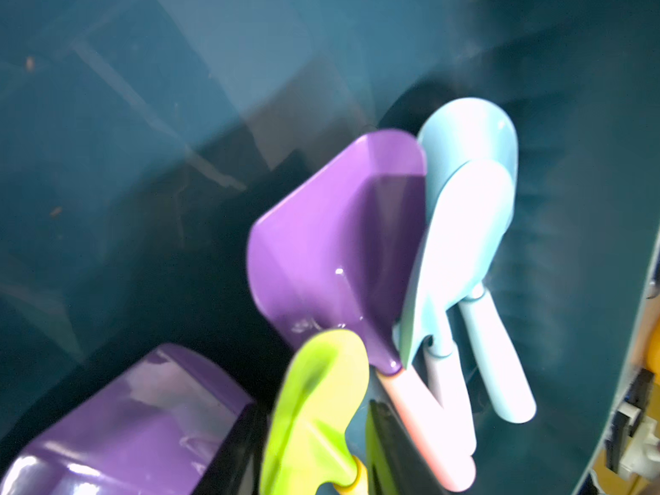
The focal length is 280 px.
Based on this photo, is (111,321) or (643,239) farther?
(643,239)

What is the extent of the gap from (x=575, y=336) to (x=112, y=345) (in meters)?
0.227

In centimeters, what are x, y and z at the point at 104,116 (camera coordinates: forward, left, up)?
(6.6, 5.4, 2.9)

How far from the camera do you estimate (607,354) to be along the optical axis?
0.537ft

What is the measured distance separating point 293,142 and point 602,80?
0.361 feet

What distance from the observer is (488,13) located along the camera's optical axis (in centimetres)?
11.1

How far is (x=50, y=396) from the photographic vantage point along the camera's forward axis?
7.7cm

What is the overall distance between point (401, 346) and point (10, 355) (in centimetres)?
13.0

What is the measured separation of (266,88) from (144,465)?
0.388ft

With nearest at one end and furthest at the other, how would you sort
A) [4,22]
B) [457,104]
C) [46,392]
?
[4,22] → [46,392] → [457,104]

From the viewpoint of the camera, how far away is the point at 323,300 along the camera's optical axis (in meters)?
0.111

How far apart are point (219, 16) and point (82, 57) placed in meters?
0.033

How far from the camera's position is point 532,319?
18.5 cm

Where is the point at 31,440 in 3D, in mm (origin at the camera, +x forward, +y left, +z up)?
(77, 87, -52)

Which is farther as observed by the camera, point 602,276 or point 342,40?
point 602,276

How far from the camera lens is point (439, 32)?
0.112 m

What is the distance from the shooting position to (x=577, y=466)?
188mm

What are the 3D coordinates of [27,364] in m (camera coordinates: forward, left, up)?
(0.072, 0.081, -0.029)

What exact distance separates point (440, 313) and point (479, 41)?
4.30 inches

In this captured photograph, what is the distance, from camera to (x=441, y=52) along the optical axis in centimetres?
11.5

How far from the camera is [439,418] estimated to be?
0.495ft

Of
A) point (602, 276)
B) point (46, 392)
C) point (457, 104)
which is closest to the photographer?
point (46, 392)

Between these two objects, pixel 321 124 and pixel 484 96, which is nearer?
pixel 321 124
